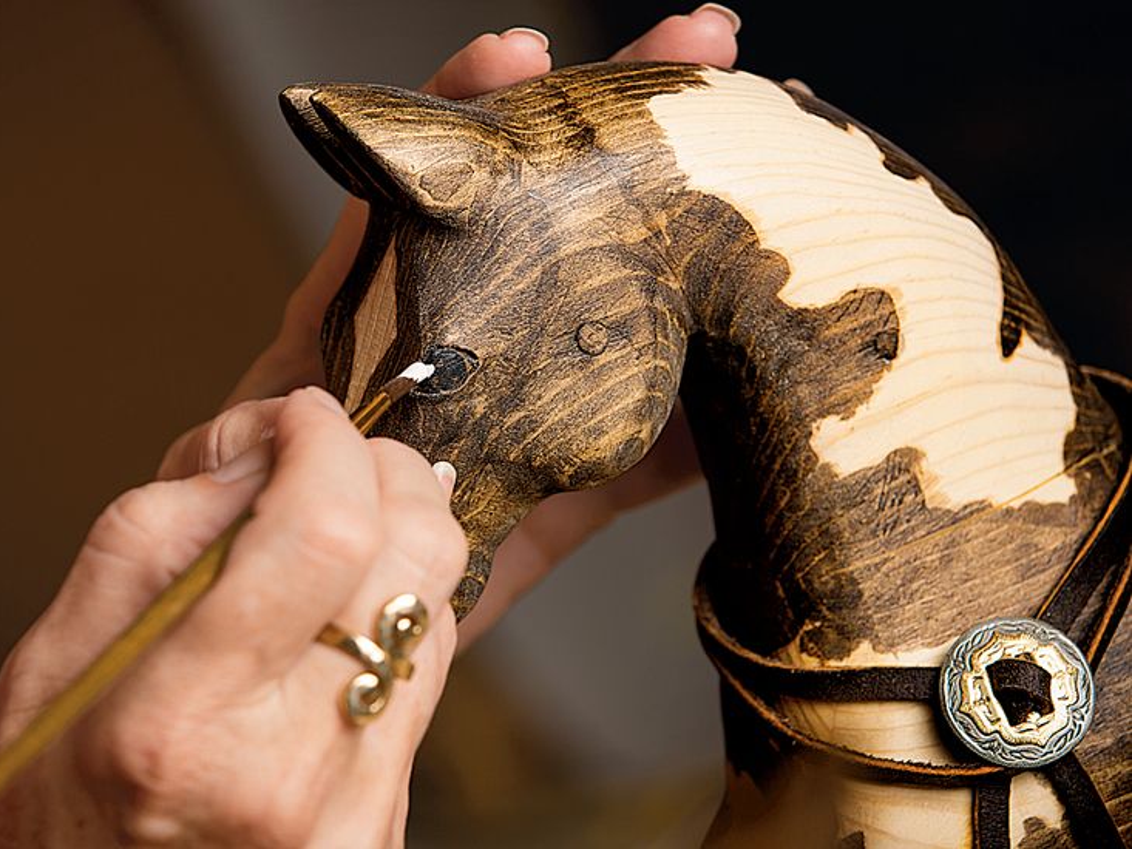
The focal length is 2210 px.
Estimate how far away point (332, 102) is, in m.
0.467
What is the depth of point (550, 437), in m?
0.488
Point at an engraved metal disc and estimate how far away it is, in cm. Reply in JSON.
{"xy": [990, 713], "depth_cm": 49.8}
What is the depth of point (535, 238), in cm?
48.8
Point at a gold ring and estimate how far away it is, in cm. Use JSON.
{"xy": [379, 655], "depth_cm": 42.6}
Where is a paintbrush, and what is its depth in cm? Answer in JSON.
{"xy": [132, 641], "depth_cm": 40.5}
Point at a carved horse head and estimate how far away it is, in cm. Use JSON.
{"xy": [505, 286], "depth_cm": 48.6}
